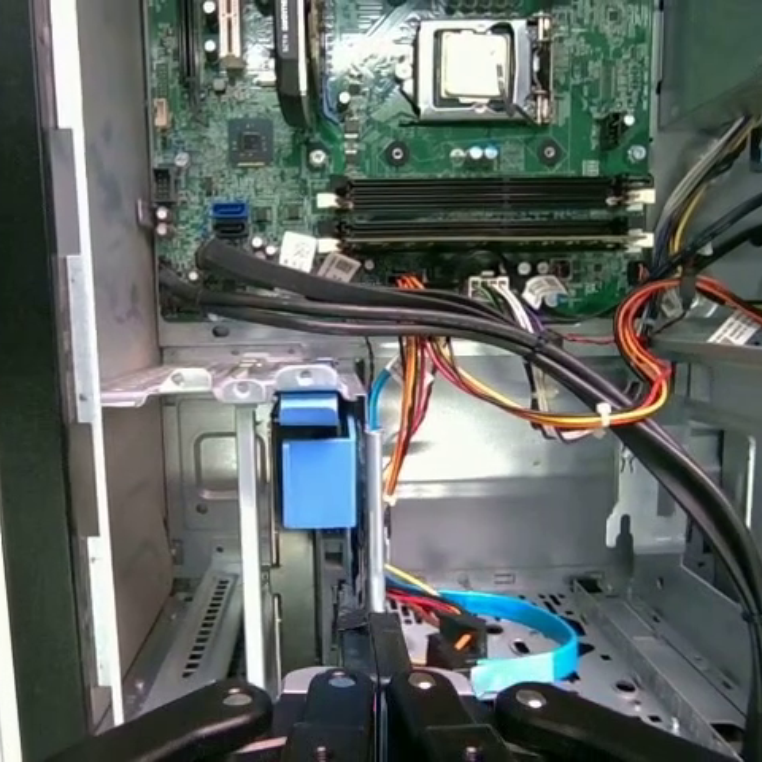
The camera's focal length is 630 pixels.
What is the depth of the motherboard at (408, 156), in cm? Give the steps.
Actual span ~ 24.3 cm
Edge pixels: (153, 156), (648, 156)
Span in the image = 648 - 153 = 495 px
Distance = focal length * actual span / span in the image = 630 * 24.3 / 495 = 30.9 cm
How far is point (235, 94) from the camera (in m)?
0.301
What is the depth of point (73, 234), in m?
0.163
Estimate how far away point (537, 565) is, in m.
0.349
